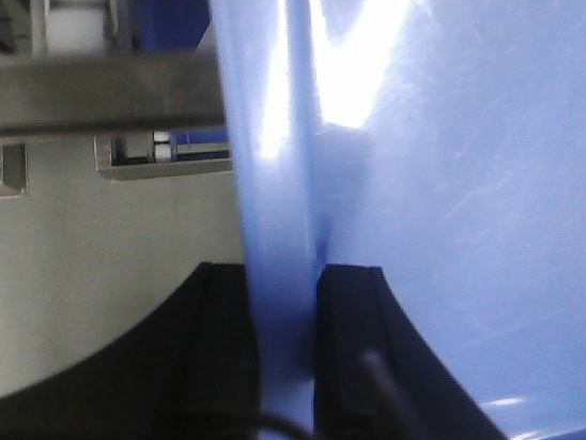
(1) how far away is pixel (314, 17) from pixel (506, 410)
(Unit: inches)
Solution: 5.9 inches.
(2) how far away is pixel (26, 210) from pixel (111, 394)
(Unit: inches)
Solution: 40.6 inches.
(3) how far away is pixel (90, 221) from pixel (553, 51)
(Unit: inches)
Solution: 38.4 inches.
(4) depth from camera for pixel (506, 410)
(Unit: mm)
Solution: 193 millimeters.
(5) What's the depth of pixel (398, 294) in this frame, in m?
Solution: 0.162 meters.
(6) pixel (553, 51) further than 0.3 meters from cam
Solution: No.
